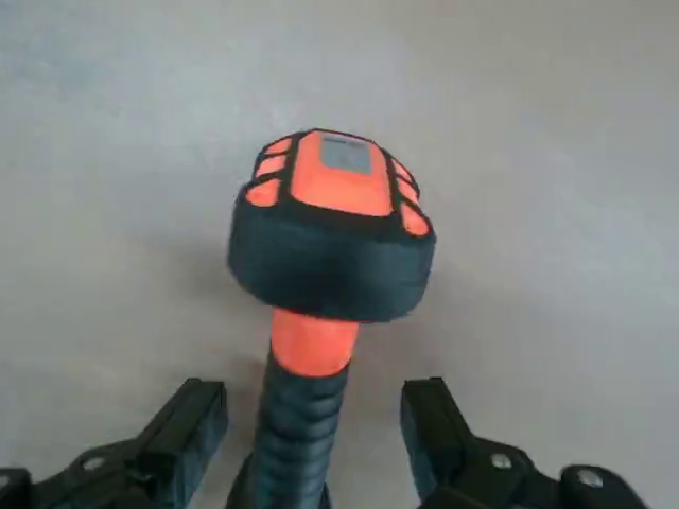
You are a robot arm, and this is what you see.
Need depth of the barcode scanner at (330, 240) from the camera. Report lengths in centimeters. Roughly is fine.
12 cm

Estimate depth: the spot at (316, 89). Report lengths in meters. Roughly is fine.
0.20 m

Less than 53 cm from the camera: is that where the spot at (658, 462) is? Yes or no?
Yes

